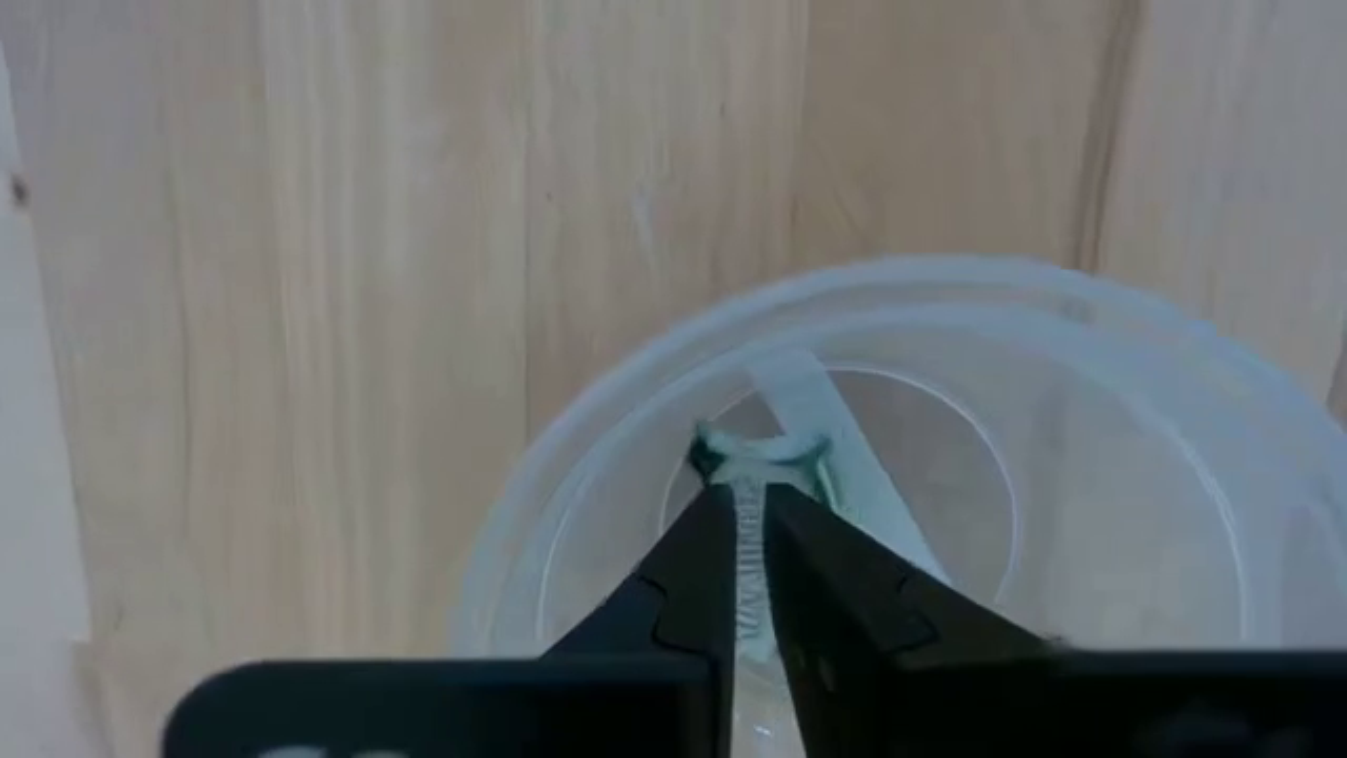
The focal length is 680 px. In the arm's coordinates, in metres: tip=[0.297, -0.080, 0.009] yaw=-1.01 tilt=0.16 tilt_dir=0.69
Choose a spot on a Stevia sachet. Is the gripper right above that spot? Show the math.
Stevia sachet: pixel (807, 430)
Going straight down, the gripper lands at: (738, 482)
Offset right in the image: about 0.013 m
Offset up in the image: about 0.009 m
Image right, in the arm's axes = (cos(yaw), sin(yaw)) = (cos(-1.01), sin(-1.01)) = (0.532, -0.847)
Image up, in the arm's axes = (-sin(yaw), cos(yaw)) = (0.847, 0.532)
Move = offset right * image right + offset up * image up = 0.013 * (0.532, -0.847) + 0.009 * (0.847, 0.532) = (0.015, -0.006) m
Goal = tip + move = (0.297, -0.080) + (0.015, -0.006) = (0.312, -0.086) m
Distance to move = sqrt(0.015^2 + (-0.006)^2) = 0.016 m
Lined up (within 0.02 m)? 0.016 < 0.02, so yes
